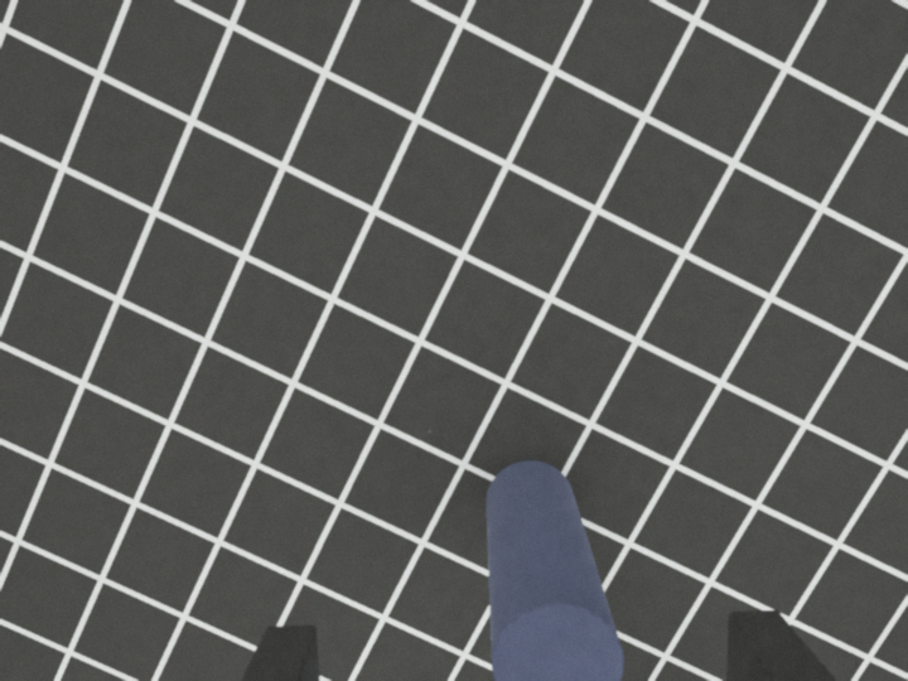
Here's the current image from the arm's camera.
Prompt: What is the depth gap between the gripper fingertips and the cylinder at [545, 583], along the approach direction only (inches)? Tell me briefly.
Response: Roughly 1.2 inches.

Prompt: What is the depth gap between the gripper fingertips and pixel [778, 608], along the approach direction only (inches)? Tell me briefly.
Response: Roughly 4.2 inches.

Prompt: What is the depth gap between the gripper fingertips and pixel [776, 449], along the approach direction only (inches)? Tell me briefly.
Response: Roughly 4.2 inches.

